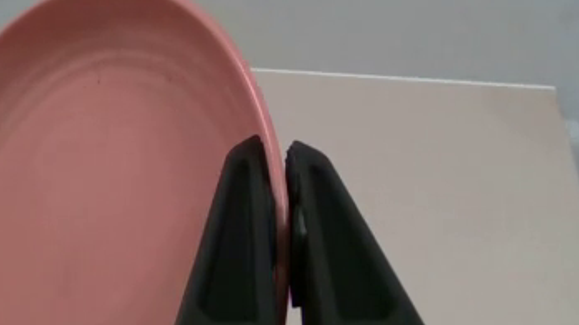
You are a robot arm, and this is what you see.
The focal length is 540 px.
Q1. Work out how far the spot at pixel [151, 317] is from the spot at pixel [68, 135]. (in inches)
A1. 2.5 inches

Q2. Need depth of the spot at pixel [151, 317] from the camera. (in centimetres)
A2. 13.9 centimetres

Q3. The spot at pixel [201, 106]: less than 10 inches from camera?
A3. yes

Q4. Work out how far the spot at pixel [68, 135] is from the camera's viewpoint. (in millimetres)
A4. 162 millimetres

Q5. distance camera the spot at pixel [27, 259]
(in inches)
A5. 6.4 inches

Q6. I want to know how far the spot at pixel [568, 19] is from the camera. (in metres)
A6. 0.727 metres

